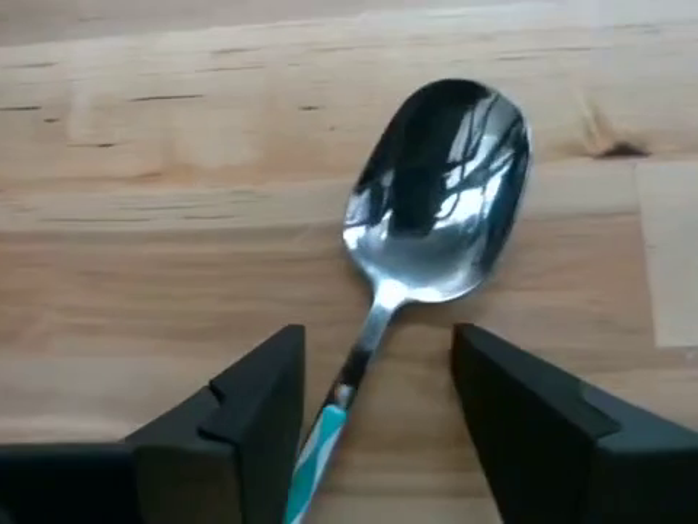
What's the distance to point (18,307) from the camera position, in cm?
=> 12.4 cm
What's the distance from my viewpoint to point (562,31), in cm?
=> 11.8 cm
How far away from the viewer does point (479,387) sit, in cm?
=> 9.4 cm
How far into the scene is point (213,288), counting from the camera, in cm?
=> 11.8 cm
